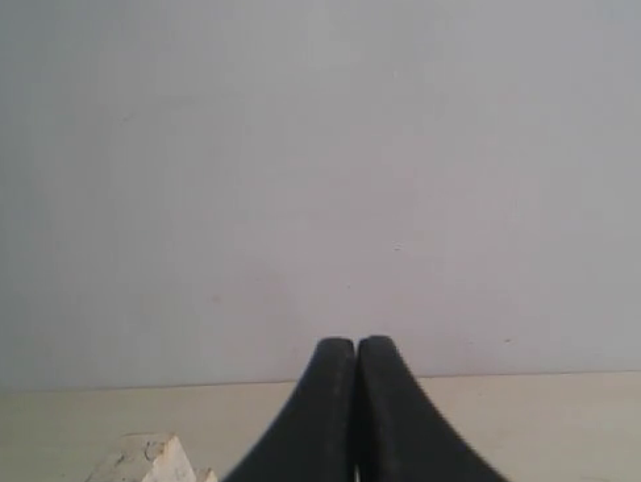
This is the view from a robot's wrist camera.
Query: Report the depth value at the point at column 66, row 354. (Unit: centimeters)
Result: About 87.0 cm.
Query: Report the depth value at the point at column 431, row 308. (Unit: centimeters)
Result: About 68.6 cm.
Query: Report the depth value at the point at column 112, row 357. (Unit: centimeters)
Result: About 84.9 cm.
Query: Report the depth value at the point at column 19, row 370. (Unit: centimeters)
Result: About 91.1 cm.
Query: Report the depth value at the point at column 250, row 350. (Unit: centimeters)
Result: About 78.4 cm.
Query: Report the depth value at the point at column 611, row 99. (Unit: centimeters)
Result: About 53.1 cm.
